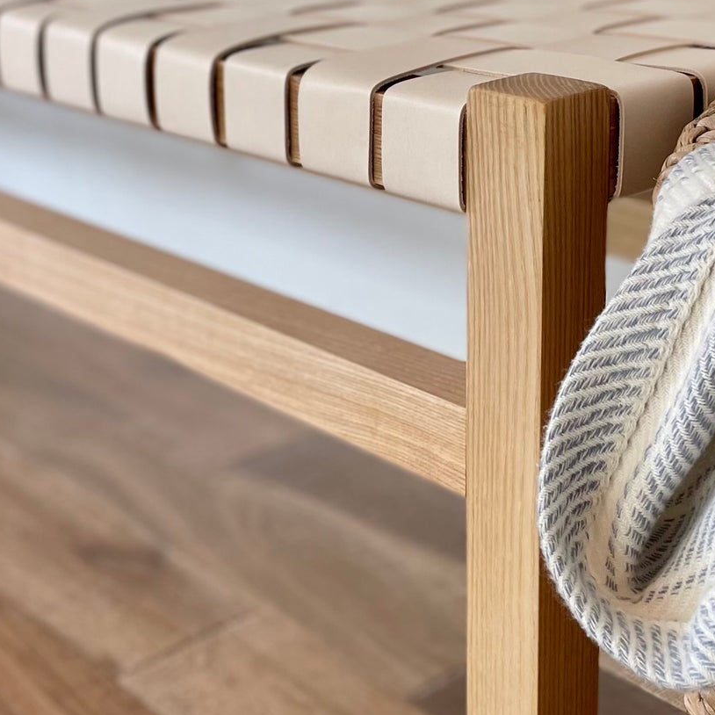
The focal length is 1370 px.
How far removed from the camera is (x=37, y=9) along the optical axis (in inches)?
32.7

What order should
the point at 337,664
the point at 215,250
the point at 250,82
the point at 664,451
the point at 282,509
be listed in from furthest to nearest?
the point at 215,250 → the point at 282,509 → the point at 337,664 → the point at 250,82 → the point at 664,451

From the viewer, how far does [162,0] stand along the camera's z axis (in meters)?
0.85

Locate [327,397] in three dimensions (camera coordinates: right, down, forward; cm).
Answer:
(-1, 2, 65)

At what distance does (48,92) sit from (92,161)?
0.72 m

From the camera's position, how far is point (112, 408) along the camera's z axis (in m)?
1.36

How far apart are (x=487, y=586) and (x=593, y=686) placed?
0.07 meters

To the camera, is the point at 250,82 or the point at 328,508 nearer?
the point at 250,82

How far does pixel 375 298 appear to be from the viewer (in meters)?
1.23

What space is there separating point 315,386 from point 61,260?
238 millimetres

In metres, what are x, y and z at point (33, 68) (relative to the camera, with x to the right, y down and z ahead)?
(-0.19, -0.17, 0.81)

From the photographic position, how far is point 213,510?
3.78 feet

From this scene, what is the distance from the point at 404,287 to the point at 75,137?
526mm

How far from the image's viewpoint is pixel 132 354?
4.88ft

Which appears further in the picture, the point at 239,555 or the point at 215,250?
the point at 215,250

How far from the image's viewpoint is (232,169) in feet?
4.39

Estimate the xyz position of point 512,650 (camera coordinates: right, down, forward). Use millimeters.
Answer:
(67, 127, 589)

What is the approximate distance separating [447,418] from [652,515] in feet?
0.55

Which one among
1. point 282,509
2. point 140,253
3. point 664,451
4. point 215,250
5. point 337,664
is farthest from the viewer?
point 215,250

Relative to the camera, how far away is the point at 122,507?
1.16 metres

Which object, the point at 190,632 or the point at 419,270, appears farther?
the point at 419,270

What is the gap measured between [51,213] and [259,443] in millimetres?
441

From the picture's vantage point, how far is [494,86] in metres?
0.54
